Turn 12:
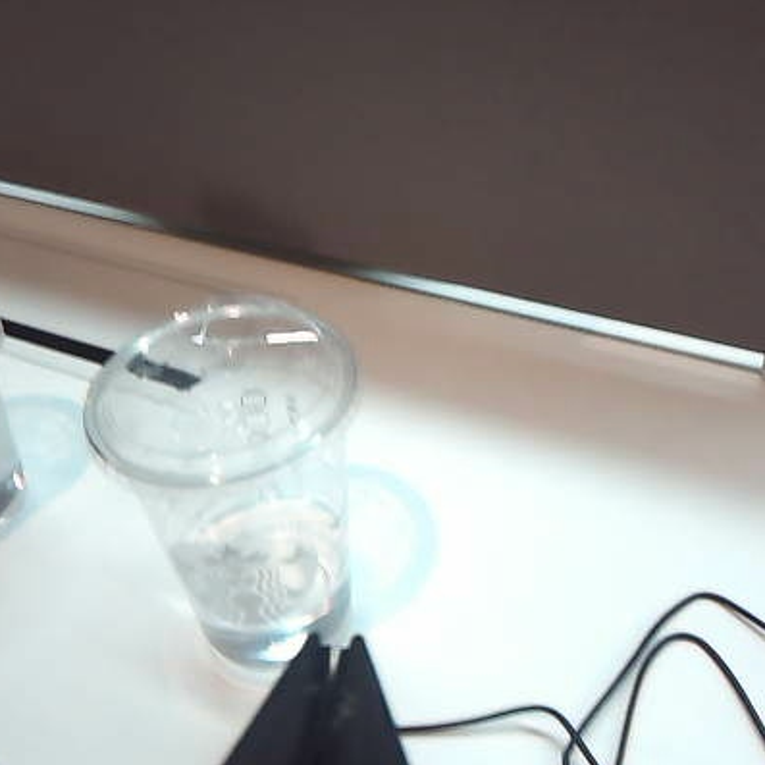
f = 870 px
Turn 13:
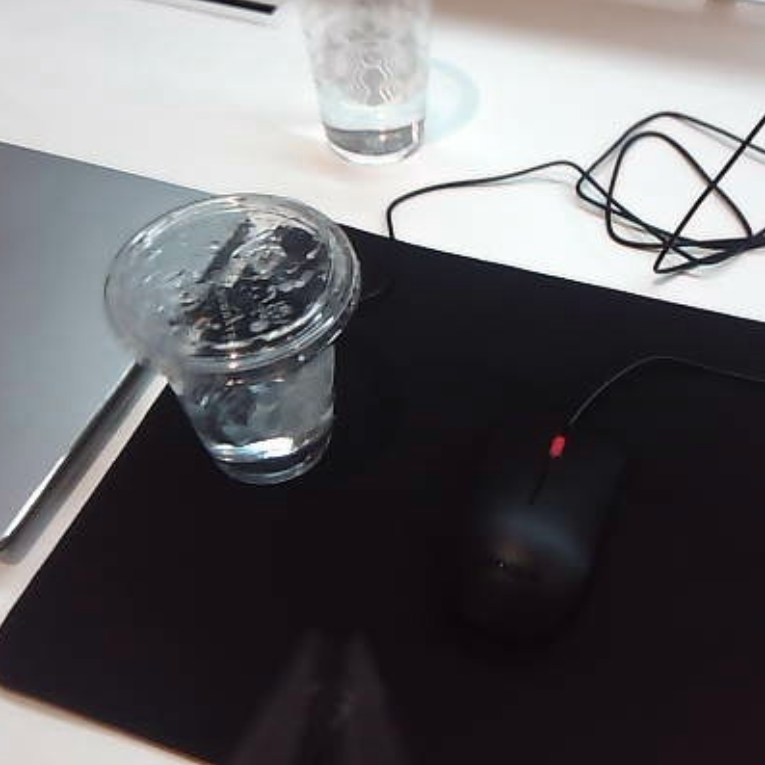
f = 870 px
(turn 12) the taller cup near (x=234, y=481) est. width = 82 mm
